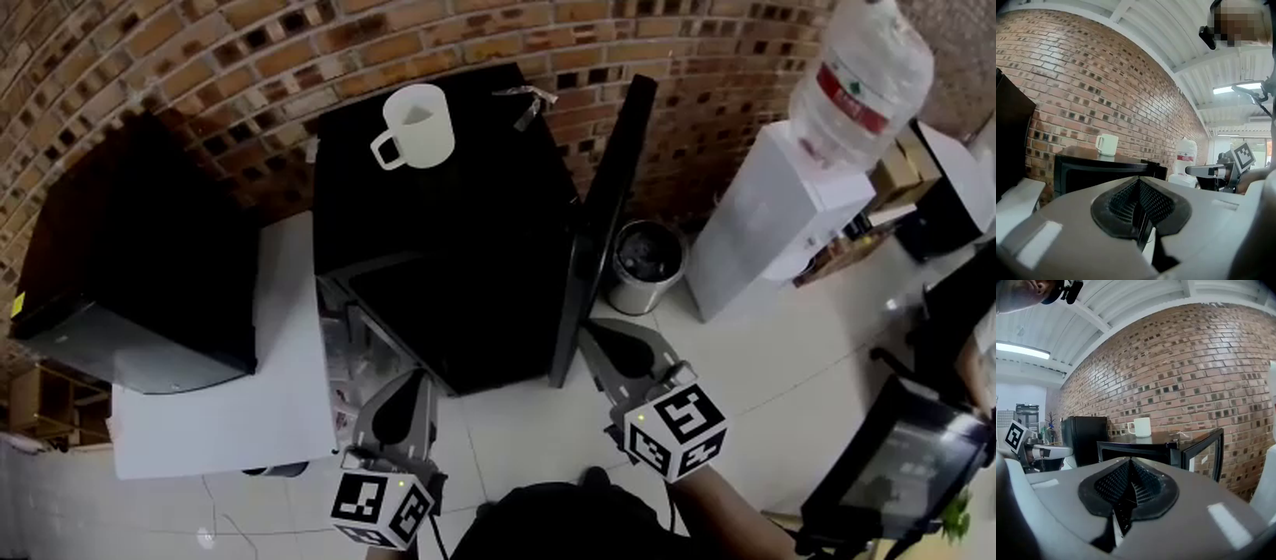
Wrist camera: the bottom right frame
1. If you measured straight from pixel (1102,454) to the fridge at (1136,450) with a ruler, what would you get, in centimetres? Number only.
20.6
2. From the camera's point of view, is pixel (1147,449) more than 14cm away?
Yep
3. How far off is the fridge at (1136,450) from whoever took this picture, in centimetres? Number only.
28.4
